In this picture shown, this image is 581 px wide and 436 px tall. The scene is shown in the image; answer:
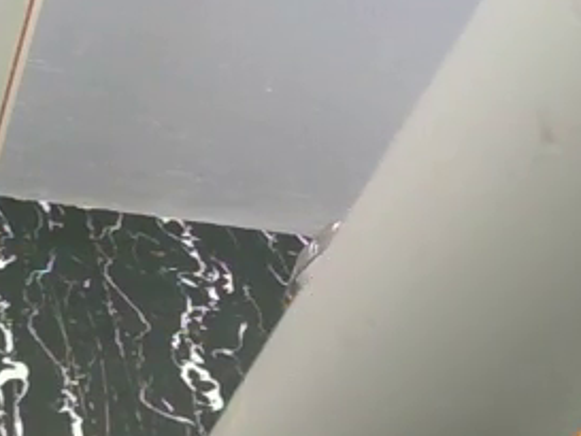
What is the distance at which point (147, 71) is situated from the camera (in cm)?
66.0

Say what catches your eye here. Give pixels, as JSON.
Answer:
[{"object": "thick white pipe", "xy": [577, 211]}]

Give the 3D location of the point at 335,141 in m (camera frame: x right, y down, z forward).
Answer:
(0.033, -0.060, 0.764)

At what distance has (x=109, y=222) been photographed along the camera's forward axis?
2.304 feet

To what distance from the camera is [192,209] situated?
0.755m

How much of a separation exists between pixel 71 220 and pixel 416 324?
25.22 inches

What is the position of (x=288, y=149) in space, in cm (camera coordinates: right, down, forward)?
(-0.5, -5.3, 75.3)

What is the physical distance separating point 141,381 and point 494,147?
53.8 centimetres

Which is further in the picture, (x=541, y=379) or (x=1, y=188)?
(x=1, y=188)

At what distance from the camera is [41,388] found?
0.537 metres

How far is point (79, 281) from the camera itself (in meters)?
0.631

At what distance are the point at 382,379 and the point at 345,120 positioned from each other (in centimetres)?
69.1

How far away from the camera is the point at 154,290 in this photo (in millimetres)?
660

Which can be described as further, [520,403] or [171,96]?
[171,96]

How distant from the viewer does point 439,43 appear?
0.742 metres

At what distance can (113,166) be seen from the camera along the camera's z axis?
70.0cm

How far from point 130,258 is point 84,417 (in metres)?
0.169
